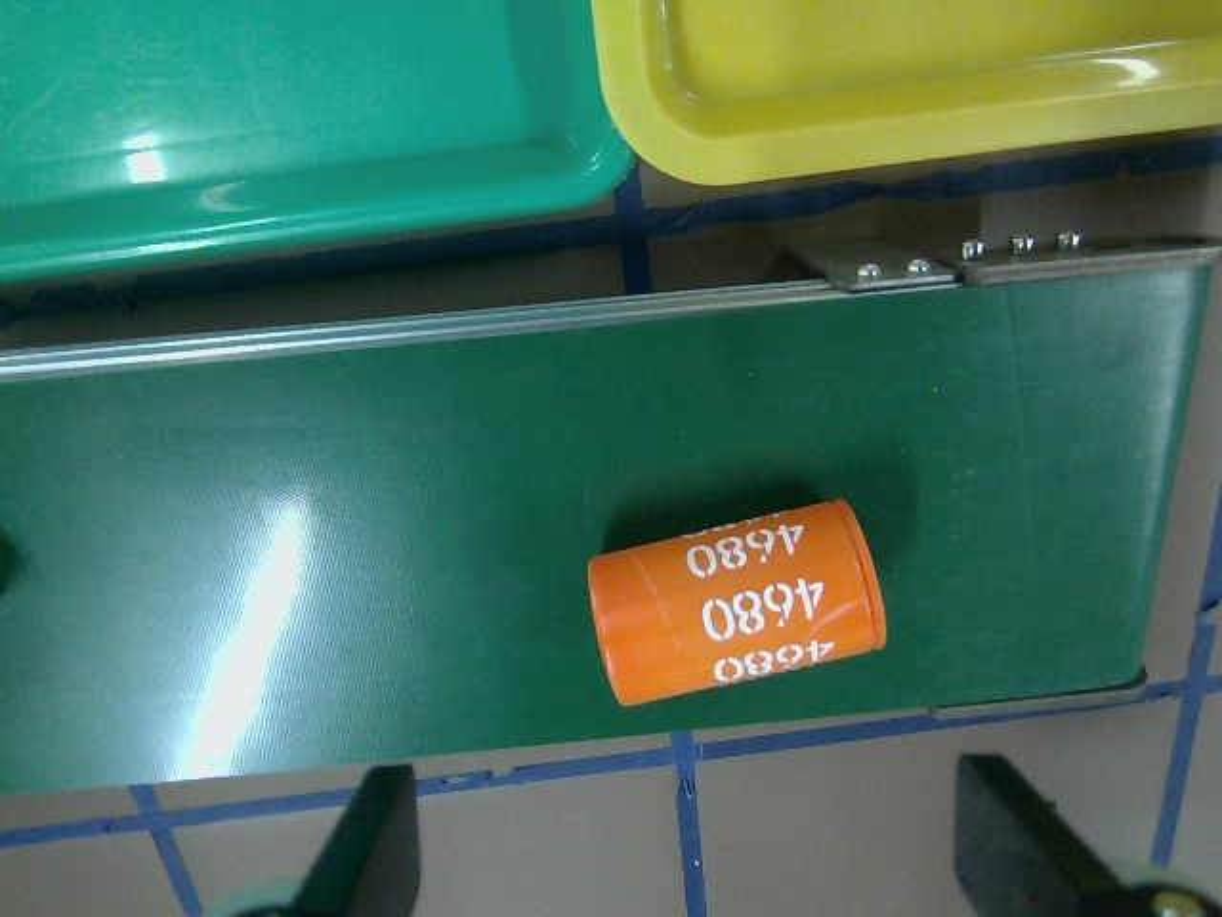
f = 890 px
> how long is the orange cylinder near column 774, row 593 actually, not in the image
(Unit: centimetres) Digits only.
8.0
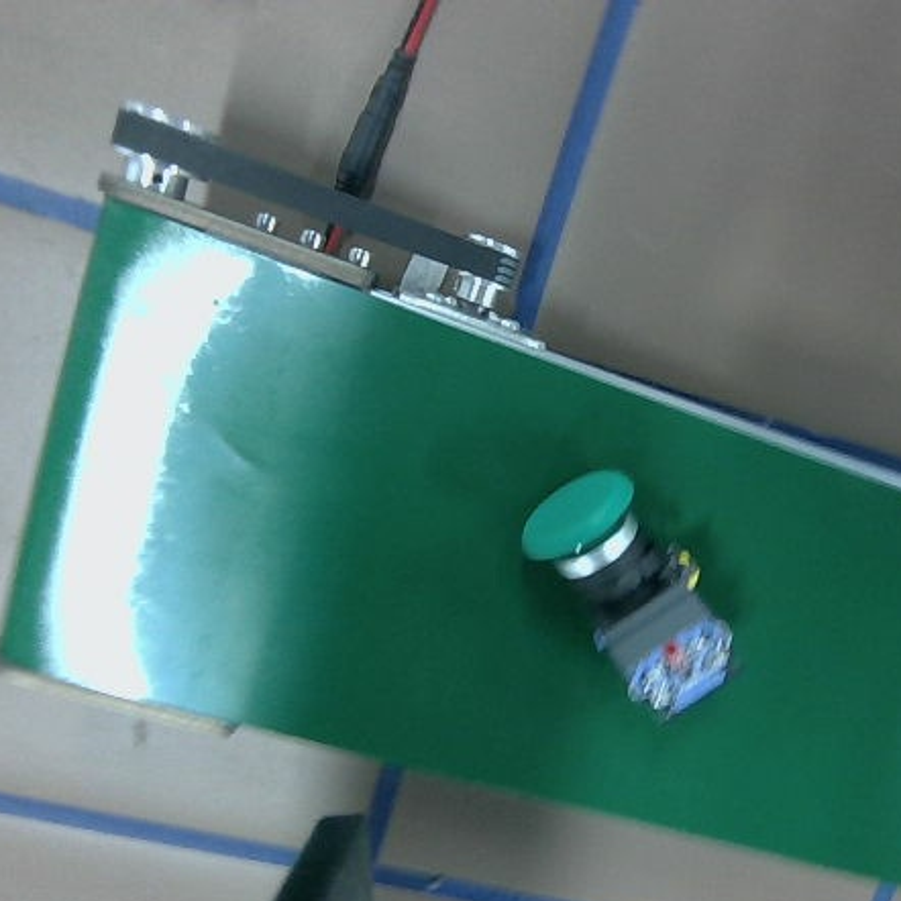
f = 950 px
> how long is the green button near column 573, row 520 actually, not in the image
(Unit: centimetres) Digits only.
4.2
